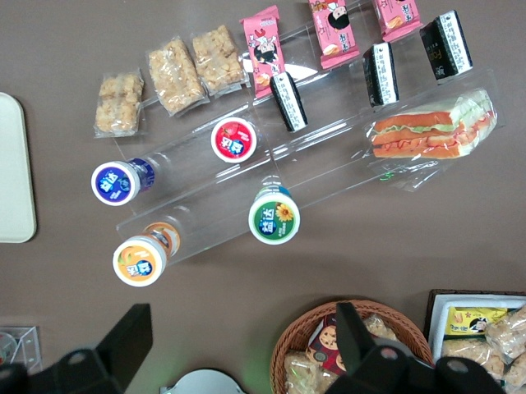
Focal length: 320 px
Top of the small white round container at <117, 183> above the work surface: 17.0cm
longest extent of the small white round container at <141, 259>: 9.2cm
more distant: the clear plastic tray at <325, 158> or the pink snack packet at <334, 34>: the clear plastic tray
